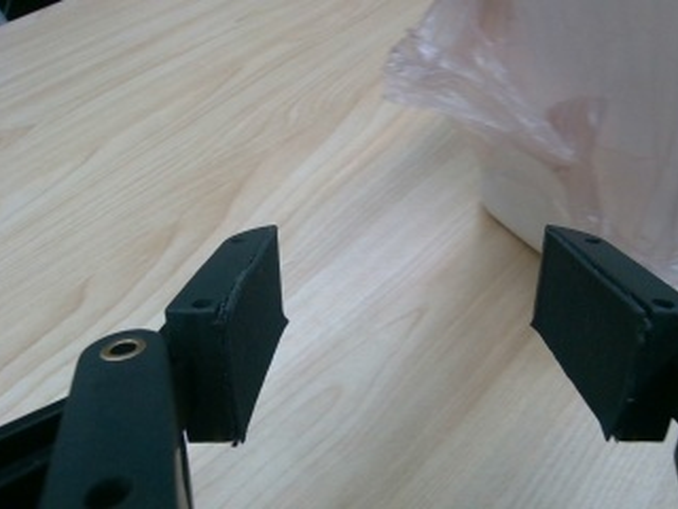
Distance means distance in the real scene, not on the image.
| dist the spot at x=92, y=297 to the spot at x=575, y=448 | 9 inches |
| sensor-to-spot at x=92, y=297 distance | 9 inches |
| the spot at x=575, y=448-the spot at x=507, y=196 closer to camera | The spot at x=575, y=448 |
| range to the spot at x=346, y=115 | 11 inches |
